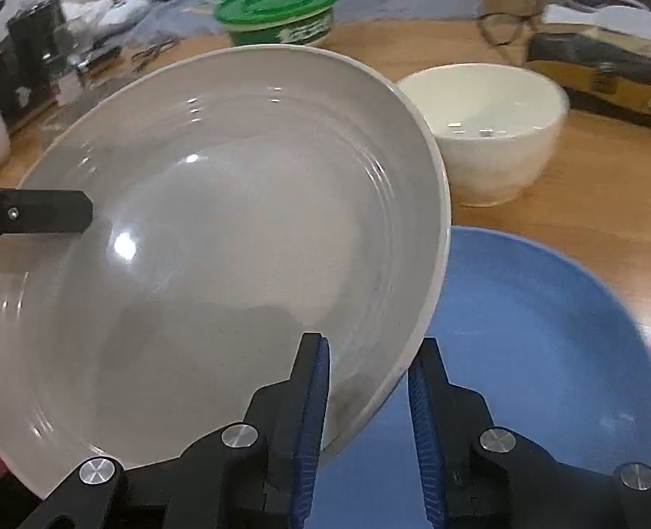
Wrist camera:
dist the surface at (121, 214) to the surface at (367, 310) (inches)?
5.0 in.
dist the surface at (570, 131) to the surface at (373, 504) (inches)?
12.9 in.
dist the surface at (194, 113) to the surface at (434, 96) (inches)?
7.7 in.
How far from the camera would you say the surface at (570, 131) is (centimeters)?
34.5 cm.
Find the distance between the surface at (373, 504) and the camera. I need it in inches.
7.0 in.
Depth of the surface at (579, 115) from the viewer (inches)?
14.2 in.
